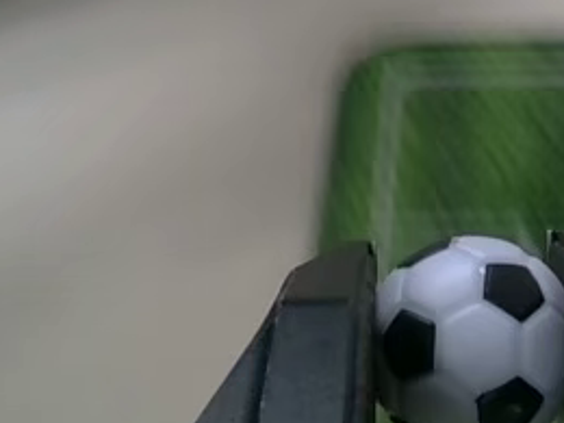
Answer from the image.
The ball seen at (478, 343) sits 81 millimetres from the camera.
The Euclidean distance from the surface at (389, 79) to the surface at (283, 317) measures 131 millimetres.
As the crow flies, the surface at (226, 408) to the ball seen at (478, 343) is 26 millimetres.
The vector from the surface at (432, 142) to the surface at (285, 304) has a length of 113 millimetres.
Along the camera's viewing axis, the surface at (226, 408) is 69 millimetres out.
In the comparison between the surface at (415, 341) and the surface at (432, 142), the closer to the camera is the surface at (415, 341).
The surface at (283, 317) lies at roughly 77 millimetres from the camera.
